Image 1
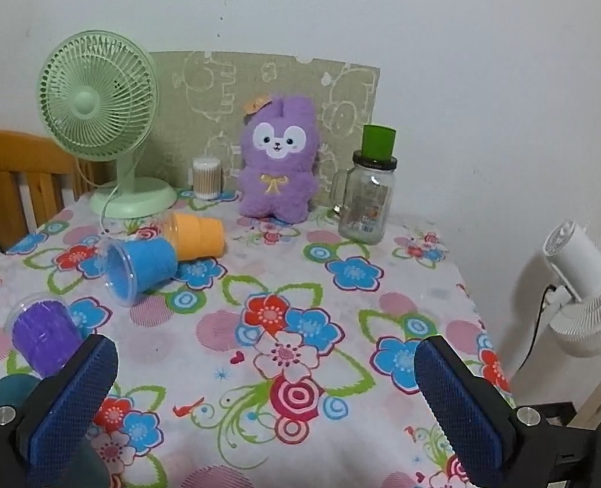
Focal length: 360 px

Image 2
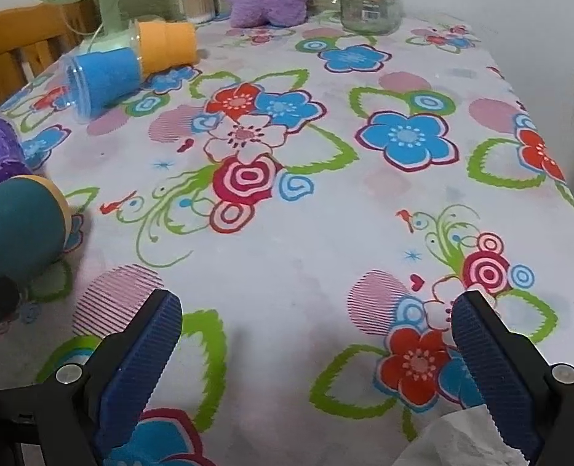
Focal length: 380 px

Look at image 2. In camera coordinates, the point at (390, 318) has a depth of 17.8 centimetres.
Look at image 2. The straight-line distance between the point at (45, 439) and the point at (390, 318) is 15.7 centimetres.
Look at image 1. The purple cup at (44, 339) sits 24.3 centimetres from the camera.
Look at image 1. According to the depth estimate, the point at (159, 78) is 62.1 centimetres from the camera.
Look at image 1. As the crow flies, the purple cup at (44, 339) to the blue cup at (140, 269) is 14.5 centimetres.
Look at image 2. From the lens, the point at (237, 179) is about 26.1 centimetres away.
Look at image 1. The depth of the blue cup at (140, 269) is 37.2 centimetres.
